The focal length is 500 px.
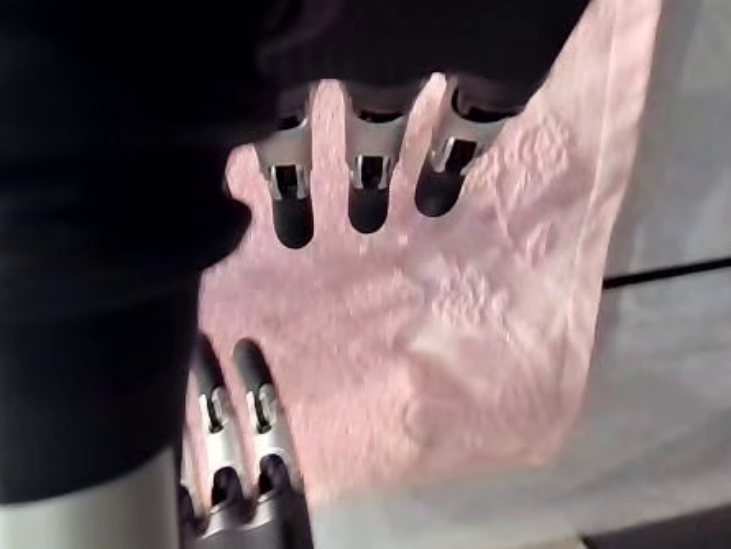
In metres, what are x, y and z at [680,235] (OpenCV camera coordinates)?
(0.202, -0.023, 0.350)

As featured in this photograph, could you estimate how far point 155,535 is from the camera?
0.06 m

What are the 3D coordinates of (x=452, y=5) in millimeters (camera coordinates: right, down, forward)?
(11, -36, 73)

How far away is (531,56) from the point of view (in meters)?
0.09

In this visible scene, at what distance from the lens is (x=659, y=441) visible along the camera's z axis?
0.40m

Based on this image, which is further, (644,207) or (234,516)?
(644,207)

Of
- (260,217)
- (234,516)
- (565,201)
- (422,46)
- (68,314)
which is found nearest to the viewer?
(68,314)

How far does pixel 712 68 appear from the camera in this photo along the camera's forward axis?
0.32 meters

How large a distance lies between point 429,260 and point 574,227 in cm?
9.1

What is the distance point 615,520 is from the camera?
0.41 meters

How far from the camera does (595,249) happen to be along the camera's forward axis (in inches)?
13.11

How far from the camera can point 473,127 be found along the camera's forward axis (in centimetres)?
14.2

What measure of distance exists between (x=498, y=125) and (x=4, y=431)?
13.4 cm

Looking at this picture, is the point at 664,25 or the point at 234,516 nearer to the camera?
the point at 234,516

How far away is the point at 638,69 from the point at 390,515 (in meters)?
0.33

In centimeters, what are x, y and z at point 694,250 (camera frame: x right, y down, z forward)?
(21.4, -1.4, 35.5)

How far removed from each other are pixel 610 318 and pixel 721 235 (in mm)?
87

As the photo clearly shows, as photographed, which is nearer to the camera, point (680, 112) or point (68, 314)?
point (68, 314)

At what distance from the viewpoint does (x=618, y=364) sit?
0.37 m

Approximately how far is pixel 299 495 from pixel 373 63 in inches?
6.31

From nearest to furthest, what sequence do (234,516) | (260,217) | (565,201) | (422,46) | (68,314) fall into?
(68,314) → (422,46) → (234,516) → (260,217) → (565,201)

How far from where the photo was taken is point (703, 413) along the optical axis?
401 mm

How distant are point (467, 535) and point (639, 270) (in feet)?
0.76
